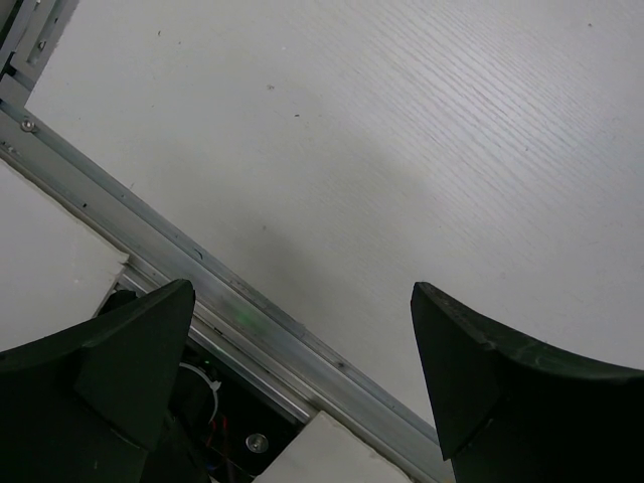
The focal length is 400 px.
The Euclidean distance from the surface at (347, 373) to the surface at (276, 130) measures 203 mm.
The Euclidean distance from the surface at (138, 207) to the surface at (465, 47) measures 274 mm.
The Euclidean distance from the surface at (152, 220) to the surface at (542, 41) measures 314 mm.
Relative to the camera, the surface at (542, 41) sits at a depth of 260 mm.
